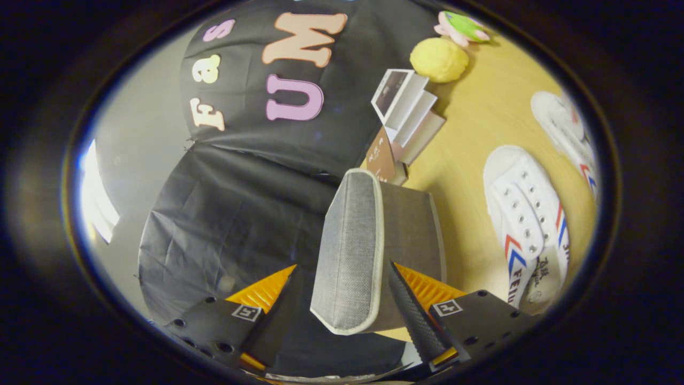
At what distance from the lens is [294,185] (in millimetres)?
1055

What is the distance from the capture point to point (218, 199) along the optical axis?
884 millimetres

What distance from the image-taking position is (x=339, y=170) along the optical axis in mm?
1139

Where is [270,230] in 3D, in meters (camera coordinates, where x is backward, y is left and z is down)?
(-0.887, 0.410, 0.197)

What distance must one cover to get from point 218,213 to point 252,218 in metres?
0.230

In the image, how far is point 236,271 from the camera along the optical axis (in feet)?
2.319

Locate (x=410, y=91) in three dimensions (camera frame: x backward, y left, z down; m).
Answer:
(-0.289, -0.140, -0.267)

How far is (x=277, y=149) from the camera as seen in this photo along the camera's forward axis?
1058 millimetres

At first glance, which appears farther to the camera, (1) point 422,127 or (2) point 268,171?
(2) point 268,171

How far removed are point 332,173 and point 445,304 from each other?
1.136 meters

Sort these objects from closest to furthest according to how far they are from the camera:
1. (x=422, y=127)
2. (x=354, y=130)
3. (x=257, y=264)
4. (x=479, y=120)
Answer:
(x=479, y=120)
(x=422, y=127)
(x=257, y=264)
(x=354, y=130)

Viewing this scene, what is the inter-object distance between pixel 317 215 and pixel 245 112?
85.1 centimetres

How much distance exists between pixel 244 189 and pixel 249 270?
55.7cm

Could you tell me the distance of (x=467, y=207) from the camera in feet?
0.775

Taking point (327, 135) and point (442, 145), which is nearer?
point (442, 145)

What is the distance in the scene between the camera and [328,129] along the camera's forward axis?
0.891 metres

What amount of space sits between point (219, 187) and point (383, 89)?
109.9cm

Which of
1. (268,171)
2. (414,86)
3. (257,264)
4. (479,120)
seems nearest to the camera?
(479,120)

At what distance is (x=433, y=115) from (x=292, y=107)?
0.746m

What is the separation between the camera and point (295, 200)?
1041mm

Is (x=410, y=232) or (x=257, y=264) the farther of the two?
(x=257, y=264)

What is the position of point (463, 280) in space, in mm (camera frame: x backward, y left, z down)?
(-200, -184, 147)

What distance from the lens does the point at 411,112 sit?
0.323 m
